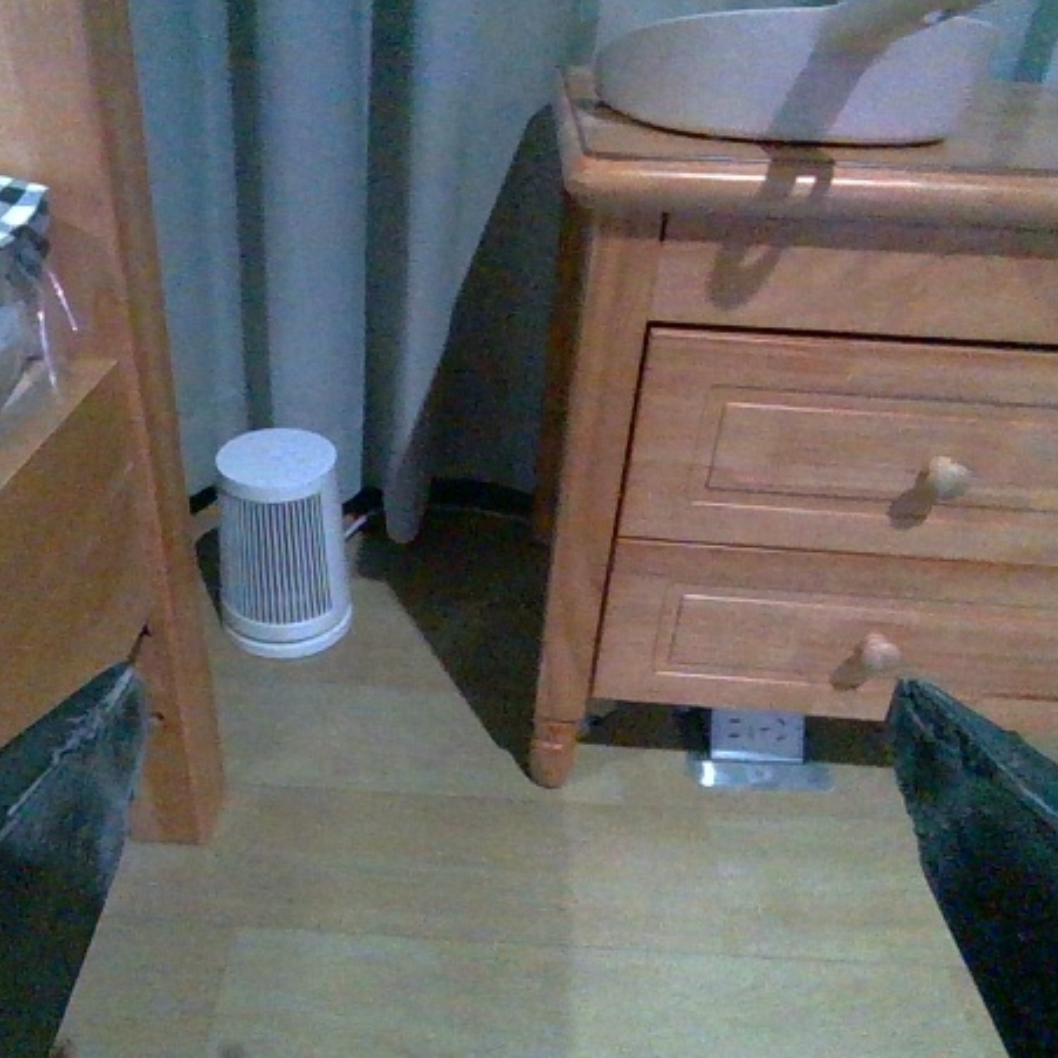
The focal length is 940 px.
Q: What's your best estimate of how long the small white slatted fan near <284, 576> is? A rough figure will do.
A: 223 millimetres
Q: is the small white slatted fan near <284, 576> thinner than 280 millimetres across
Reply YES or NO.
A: YES
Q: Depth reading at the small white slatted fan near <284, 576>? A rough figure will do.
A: 884 millimetres
